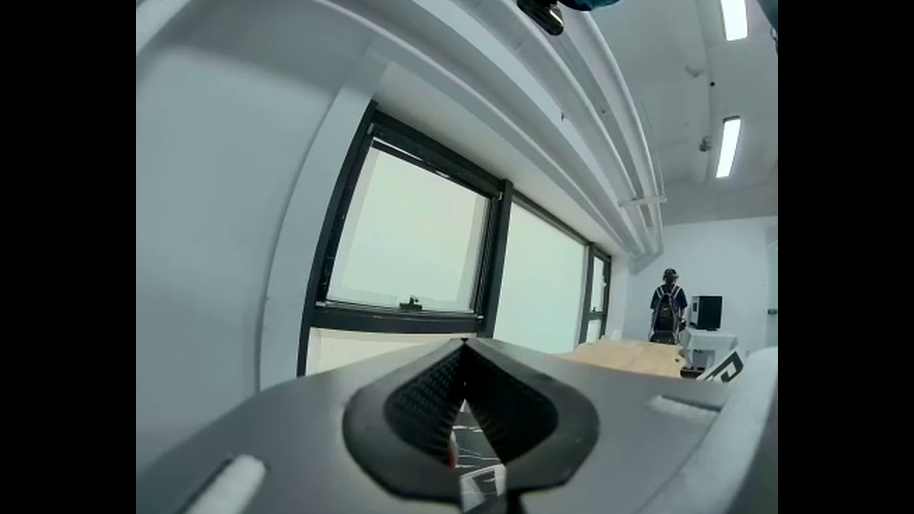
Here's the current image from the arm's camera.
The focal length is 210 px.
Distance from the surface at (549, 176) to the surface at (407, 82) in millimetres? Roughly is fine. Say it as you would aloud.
nine hundred twenty-three millimetres
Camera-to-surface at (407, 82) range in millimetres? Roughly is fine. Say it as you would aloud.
six hundred thirty millimetres
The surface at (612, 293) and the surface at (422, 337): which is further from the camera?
the surface at (612, 293)
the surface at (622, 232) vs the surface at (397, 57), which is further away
the surface at (622, 232)
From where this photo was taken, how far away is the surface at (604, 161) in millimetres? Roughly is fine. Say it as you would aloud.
one thousand one hundred thirty-one millimetres
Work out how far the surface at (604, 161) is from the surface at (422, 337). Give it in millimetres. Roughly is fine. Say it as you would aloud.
one thousand five hundred fifty millimetres
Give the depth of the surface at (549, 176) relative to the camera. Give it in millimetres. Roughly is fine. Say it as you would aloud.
one thousand one hundred thirty-eight millimetres
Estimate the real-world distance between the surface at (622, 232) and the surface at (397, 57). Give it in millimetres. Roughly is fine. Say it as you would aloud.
two thousand nine hundred seventy-three millimetres
